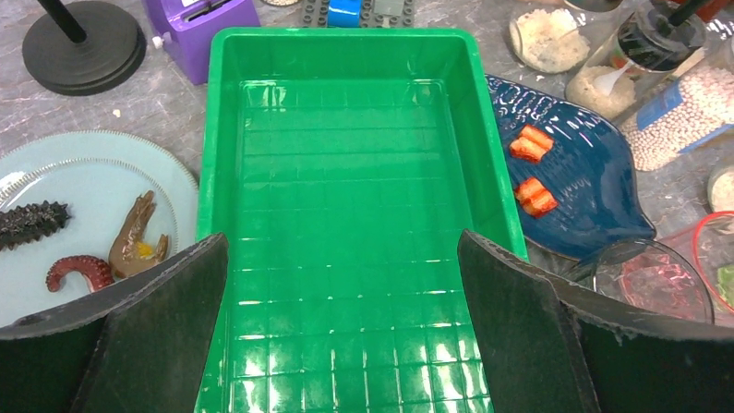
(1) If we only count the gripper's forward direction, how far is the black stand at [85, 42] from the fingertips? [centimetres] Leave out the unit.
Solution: 28.9
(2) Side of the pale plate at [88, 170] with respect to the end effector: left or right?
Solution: left
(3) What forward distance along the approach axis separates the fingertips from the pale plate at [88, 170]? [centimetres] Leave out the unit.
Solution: 16.2
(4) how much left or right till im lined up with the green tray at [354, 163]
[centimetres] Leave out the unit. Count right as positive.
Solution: 0.9
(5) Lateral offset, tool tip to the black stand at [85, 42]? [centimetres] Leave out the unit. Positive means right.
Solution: -26.2
